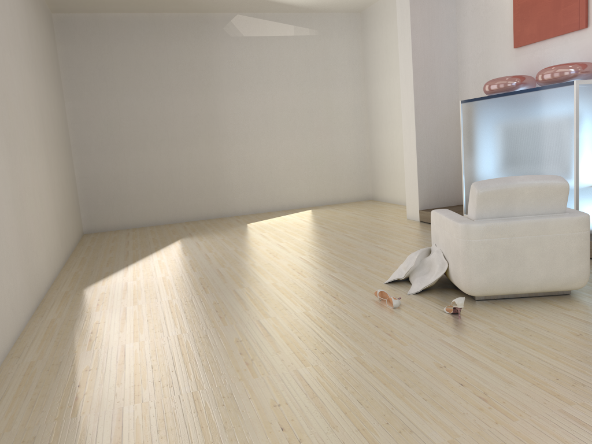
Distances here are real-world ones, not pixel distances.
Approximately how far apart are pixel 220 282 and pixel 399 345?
221 cm

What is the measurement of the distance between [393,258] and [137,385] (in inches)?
120

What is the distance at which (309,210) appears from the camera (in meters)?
9.45

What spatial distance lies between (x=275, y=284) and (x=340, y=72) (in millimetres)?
6307

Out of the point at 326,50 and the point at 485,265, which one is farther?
the point at 326,50

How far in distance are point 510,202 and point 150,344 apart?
103 inches

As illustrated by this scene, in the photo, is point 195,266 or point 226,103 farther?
point 226,103

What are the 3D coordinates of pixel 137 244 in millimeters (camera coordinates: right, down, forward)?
(-2217, 320, 7190)

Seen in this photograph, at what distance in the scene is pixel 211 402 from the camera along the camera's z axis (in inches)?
98.1

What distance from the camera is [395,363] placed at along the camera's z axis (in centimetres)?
275

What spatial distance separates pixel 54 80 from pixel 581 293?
7.19m

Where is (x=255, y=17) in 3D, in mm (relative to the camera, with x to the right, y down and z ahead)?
(-726, -3653, 9137)

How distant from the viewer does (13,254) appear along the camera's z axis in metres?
3.84

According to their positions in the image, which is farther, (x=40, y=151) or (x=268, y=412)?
(x=40, y=151)

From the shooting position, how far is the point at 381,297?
3.85 m

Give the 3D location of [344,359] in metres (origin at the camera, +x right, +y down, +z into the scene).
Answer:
(0.27, 0.77, 2.85)

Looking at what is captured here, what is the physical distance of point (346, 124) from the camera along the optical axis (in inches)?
390

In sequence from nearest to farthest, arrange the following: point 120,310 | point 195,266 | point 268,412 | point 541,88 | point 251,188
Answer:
point 268,412, point 120,310, point 541,88, point 195,266, point 251,188

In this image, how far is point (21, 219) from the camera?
4224mm

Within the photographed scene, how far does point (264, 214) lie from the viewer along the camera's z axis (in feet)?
30.8

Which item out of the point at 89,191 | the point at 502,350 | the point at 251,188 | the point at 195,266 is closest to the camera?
the point at 502,350

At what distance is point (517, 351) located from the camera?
2.77 metres

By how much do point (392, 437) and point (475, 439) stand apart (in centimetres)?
32
